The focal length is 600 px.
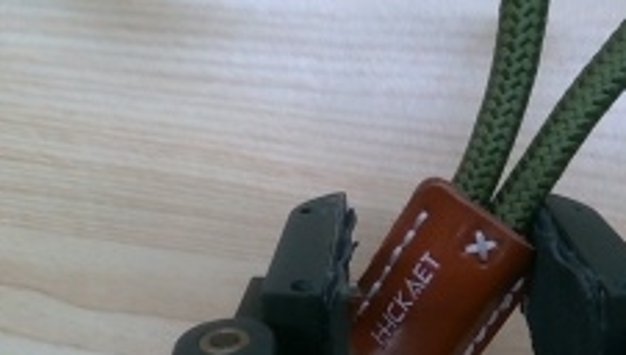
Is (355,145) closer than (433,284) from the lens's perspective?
No

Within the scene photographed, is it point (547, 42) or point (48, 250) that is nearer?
point (547, 42)

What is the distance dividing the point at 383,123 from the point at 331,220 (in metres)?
0.071

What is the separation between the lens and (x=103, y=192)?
0.174m

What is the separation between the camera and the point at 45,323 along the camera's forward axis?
17.7cm

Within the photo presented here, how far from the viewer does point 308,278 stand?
0.255 feet

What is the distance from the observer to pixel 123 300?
173 millimetres

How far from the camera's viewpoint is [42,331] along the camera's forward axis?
0.582 ft

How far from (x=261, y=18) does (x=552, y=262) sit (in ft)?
0.361

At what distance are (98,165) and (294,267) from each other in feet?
0.360

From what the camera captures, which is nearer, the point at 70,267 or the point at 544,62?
the point at 544,62

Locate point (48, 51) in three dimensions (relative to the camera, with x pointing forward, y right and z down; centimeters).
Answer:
(17.6, -7.1, -3.4)

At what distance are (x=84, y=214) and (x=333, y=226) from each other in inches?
4.19

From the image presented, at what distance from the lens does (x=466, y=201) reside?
87mm

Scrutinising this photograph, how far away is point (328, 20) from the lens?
162 mm

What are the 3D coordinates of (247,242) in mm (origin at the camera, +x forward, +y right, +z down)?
(166, -17, 18)

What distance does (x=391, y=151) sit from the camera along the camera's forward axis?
0.159 m
